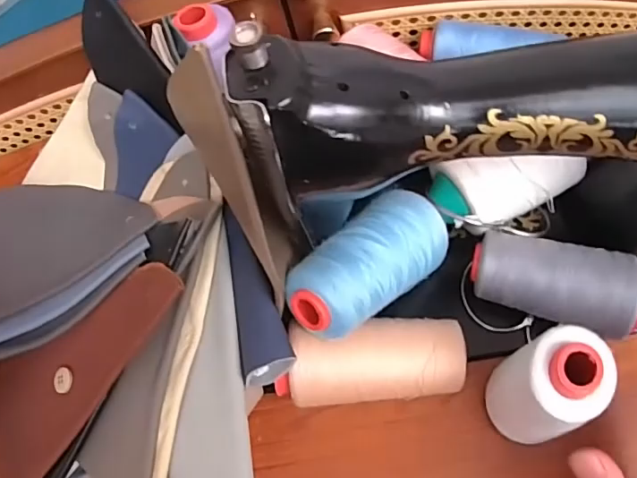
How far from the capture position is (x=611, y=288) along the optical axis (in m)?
0.29

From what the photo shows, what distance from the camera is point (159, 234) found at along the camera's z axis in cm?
34.3

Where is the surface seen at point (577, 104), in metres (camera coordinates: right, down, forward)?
(0.105, -0.061, 0.206)

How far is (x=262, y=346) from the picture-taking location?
0.947 ft

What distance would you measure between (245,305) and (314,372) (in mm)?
54

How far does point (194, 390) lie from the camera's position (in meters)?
0.29

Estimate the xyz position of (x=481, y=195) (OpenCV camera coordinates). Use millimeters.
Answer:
(96, -29, 319)

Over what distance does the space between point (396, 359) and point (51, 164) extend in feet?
0.98

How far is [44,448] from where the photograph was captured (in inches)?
12.48

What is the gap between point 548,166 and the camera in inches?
12.52

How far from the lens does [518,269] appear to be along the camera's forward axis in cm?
30.9

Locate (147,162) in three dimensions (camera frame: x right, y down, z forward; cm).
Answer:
(-11.4, -5.6, 36.0)

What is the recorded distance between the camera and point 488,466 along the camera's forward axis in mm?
306

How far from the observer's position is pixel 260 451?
32.6cm
